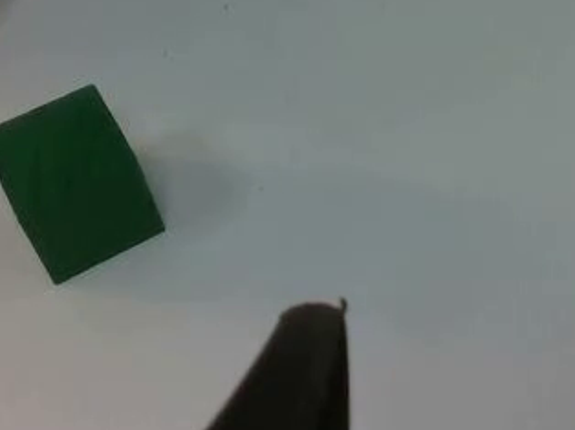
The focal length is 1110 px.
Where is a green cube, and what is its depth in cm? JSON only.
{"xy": [63, 160], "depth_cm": 43.5}
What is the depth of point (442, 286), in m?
0.445
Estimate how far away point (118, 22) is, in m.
0.552
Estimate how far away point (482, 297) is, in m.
0.440
